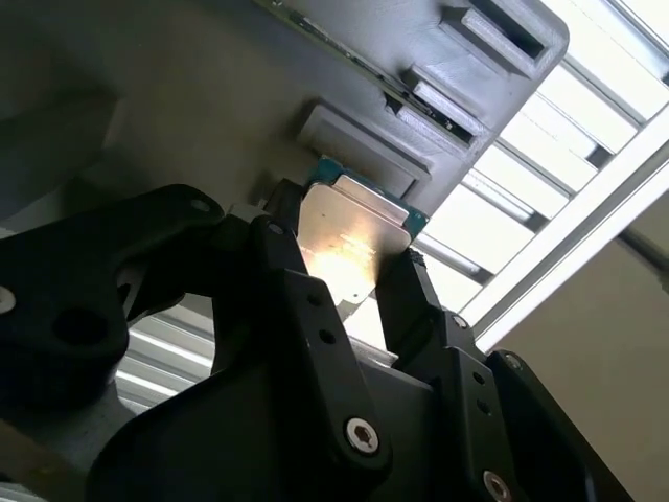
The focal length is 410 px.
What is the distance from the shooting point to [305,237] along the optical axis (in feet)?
0.471

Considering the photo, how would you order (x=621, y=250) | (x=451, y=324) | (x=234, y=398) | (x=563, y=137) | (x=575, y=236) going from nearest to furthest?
1. (x=234, y=398)
2. (x=451, y=324)
3. (x=563, y=137)
4. (x=575, y=236)
5. (x=621, y=250)

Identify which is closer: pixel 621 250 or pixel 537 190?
pixel 537 190

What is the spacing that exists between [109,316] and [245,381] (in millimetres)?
25

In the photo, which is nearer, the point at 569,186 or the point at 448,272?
the point at 569,186

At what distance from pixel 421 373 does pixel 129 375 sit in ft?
0.743

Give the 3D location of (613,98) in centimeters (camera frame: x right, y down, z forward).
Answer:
(12.2, -6.6, 17.8)

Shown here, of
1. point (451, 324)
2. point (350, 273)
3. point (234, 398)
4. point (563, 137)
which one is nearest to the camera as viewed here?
point (234, 398)

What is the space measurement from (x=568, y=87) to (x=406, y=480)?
0.176 metres

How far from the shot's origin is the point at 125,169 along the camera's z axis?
0.185m

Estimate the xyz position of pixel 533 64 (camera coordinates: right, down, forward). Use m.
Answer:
(0.069, -0.064, 0.142)

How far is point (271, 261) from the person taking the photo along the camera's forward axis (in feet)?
0.312

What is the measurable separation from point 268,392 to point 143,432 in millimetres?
21

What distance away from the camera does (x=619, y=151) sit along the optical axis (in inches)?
7.49

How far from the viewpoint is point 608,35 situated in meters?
0.165

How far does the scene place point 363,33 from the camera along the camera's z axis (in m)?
0.158

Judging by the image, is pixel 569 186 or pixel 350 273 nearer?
pixel 350 273

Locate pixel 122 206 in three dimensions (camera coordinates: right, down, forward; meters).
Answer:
(-0.046, -0.010, 0.090)

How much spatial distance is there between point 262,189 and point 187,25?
0.234ft

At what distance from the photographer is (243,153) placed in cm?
18.2

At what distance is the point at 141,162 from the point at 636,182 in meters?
0.233

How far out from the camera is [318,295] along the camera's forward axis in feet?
0.291

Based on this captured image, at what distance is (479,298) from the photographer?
0.771 feet
